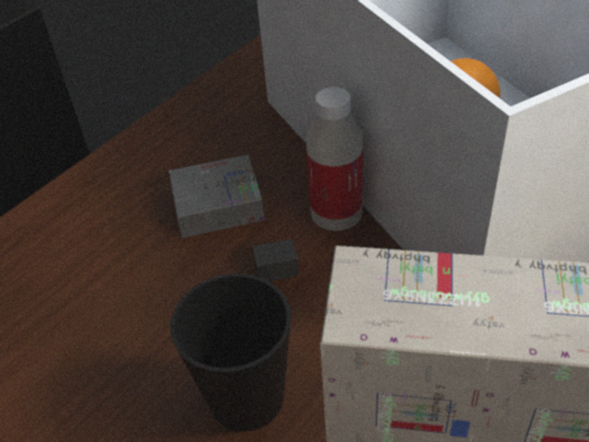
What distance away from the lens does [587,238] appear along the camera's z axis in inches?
24.62

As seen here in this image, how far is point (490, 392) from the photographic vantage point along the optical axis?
1.048 feet

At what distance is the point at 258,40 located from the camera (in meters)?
0.956

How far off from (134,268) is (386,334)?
0.419 meters

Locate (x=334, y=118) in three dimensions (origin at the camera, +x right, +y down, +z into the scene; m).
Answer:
(0.034, -0.088, 0.620)

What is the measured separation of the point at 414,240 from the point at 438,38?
37.7 cm

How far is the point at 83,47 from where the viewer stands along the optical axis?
2.724m

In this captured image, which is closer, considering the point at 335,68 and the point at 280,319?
the point at 280,319

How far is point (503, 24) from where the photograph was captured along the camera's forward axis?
81.8 centimetres

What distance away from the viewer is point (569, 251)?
2.045ft

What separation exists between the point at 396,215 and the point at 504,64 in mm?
294

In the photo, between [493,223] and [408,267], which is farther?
[493,223]

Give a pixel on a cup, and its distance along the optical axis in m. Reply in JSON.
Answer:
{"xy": [234, 338], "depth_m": 0.574}

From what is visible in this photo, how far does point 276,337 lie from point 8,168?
1429 millimetres

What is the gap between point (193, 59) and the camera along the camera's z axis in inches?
103.05

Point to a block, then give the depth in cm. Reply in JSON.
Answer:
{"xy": [276, 260], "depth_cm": 65.0}

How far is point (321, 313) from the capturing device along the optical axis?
634 millimetres

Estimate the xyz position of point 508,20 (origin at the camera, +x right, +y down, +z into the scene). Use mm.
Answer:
(239, -224, 809)
